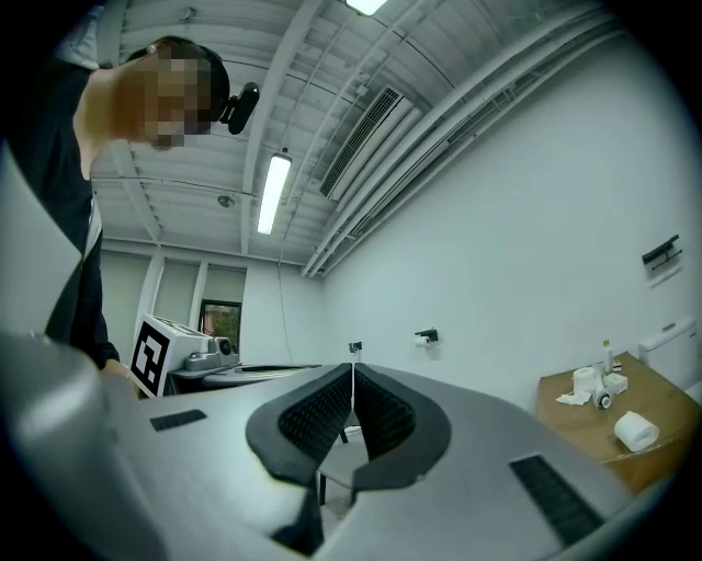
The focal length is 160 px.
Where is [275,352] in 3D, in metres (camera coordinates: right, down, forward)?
(-1.288, 1.207, 2.488)

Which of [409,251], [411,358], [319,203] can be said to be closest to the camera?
[411,358]

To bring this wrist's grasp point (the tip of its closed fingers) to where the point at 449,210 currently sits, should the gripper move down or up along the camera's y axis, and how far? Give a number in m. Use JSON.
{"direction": "up", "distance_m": 0.675}

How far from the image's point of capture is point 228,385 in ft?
0.337

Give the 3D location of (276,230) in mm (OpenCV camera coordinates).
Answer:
(-1243, -815, 2504)

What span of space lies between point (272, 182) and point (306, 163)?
468 millimetres

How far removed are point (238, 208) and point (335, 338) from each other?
2545 mm

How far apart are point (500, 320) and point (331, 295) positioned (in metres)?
2.615

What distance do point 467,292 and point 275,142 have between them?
222.5 cm

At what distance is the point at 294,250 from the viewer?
307.9 cm

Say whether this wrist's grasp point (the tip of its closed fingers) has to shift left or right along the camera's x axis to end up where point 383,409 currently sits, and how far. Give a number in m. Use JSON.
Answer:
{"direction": "right", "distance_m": 0.022}

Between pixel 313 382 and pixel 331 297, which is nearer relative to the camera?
pixel 313 382

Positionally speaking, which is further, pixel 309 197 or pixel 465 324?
pixel 309 197

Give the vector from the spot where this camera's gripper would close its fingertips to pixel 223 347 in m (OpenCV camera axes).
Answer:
(-0.143, 0.025, 0.047)

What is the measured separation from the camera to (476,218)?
1.076m

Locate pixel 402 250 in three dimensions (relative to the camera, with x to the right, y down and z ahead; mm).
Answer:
(534, -326, 1737)

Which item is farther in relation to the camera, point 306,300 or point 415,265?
point 306,300

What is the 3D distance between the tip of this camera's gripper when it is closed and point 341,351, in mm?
2645

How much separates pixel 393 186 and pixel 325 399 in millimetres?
1971

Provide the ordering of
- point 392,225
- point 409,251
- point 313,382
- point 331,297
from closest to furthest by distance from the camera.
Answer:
point 313,382 < point 409,251 < point 392,225 < point 331,297

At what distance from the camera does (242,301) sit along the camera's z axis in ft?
8.289

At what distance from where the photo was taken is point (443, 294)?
1273mm

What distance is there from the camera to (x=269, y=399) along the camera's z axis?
0.054 meters

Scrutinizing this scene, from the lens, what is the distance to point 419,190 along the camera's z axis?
1.600 m

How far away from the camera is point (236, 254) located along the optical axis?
102.33 inches

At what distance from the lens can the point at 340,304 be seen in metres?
2.744

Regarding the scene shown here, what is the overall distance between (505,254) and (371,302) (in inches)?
59.43
